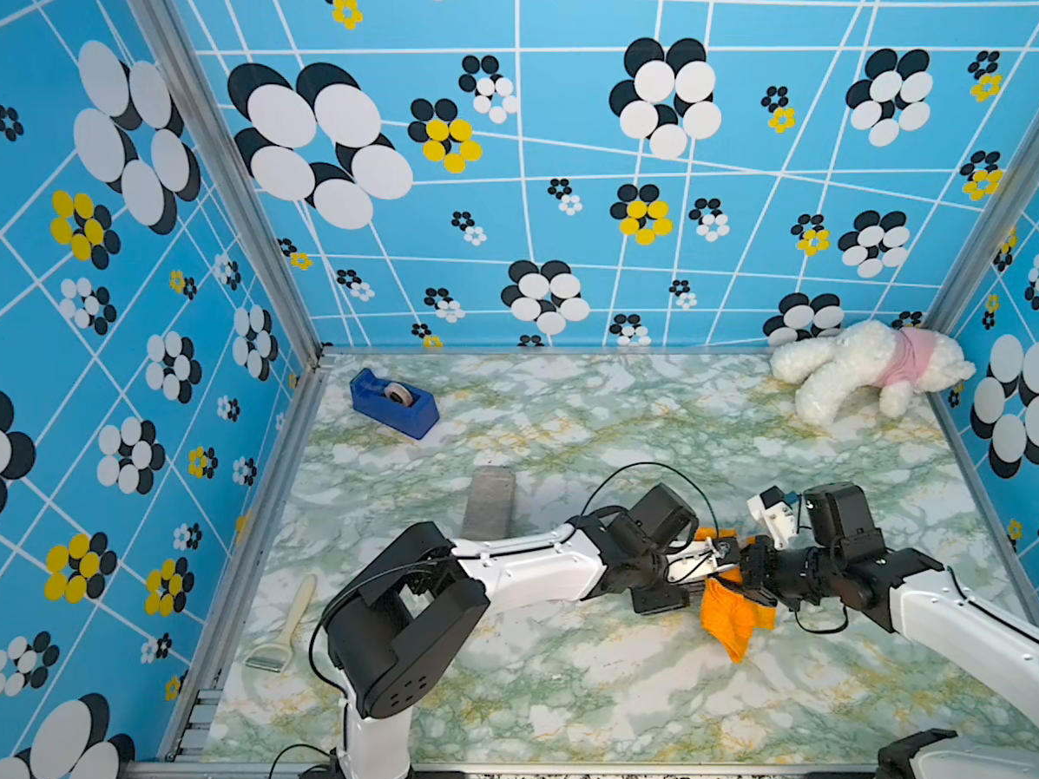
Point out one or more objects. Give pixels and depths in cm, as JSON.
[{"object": "blue tape dispenser", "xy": [412, 413], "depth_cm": 105.6}, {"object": "white plush toy pink shirt", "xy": [896, 363], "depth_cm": 108.1}]
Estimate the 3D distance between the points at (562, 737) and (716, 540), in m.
0.318
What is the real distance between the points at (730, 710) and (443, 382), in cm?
71.7
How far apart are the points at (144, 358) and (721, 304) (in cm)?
91.3
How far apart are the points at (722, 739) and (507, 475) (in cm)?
47.7
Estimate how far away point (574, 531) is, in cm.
65.3
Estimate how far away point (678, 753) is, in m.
0.792
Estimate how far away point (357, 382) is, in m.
1.105
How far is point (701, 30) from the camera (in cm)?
84.1
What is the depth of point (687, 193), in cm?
102.4
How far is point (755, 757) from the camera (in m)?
0.790
